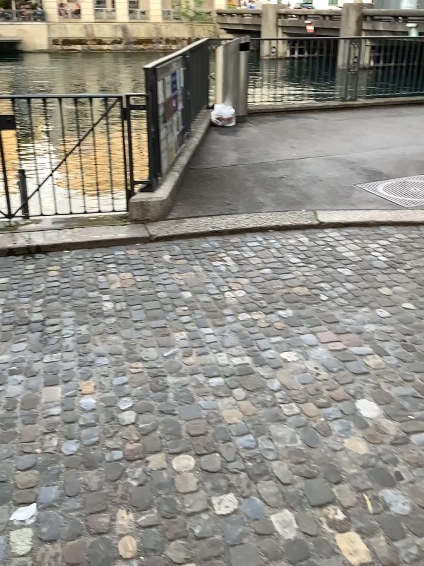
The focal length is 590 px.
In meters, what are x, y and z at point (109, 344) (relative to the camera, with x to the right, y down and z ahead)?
(-0.53, 0.32, 3.10)

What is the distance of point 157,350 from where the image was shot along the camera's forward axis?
3.04m

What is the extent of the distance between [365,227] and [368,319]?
5.62 ft

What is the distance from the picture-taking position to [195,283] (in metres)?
3.85

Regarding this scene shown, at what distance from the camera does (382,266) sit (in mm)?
4026

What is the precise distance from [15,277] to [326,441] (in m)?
2.52

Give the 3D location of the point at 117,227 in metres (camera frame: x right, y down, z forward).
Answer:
(-0.77, -0.45, 4.86)

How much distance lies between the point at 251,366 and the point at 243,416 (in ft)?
1.34

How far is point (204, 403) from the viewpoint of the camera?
260cm

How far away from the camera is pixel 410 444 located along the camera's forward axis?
228cm

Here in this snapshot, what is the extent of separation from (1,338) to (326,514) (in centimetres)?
198

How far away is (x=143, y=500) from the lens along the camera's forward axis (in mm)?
2058

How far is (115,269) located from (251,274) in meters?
0.94

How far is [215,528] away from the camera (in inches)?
75.8

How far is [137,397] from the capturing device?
2.65 m

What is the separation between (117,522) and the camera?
6.45 ft

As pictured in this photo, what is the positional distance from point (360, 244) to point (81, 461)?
2.90 metres

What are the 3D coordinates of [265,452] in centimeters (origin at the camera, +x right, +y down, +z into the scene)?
(20, 64, 227)
